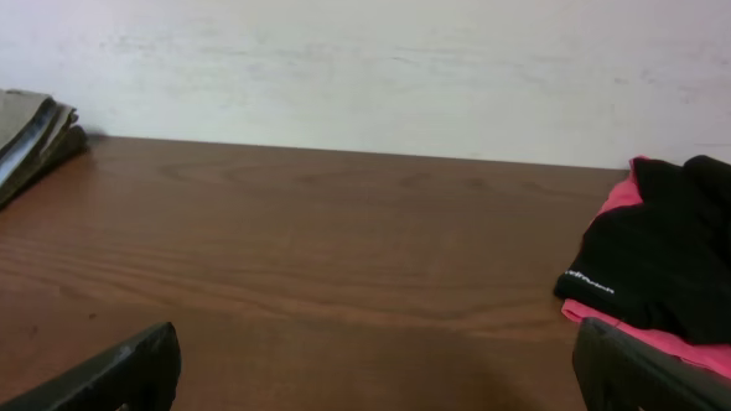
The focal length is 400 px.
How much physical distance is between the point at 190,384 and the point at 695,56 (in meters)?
0.652

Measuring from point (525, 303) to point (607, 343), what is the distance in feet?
0.934

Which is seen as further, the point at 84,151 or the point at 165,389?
the point at 84,151

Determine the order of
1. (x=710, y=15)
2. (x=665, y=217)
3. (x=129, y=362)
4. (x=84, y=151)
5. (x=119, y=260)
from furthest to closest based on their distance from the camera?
(x=84, y=151)
(x=710, y=15)
(x=665, y=217)
(x=119, y=260)
(x=129, y=362)

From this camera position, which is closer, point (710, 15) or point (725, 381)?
point (725, 381)

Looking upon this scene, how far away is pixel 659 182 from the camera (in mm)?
481

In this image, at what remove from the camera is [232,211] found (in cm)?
46.2

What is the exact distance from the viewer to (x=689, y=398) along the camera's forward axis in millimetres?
60

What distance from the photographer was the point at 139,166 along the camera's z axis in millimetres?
555

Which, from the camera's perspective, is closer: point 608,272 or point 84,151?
point 608,272

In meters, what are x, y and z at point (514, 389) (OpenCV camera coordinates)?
(0.103, 0.126, 0.272)

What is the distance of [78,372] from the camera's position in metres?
0.071

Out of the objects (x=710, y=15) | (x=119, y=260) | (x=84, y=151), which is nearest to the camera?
(x=119, y=260)

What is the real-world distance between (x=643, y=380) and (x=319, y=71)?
54.5 centimetres

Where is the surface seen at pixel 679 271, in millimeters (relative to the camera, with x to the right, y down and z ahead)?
(282, 60, 352)

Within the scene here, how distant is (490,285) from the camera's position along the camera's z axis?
0.363 metres

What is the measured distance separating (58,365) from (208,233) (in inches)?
6.80

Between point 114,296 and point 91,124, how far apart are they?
1.399 ft

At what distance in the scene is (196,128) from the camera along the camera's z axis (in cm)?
62.2

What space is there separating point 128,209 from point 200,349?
0.798 feet

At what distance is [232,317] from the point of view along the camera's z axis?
325 mm

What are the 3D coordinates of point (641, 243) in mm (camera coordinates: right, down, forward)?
(275, 38, 392)

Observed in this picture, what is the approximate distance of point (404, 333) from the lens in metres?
0.314
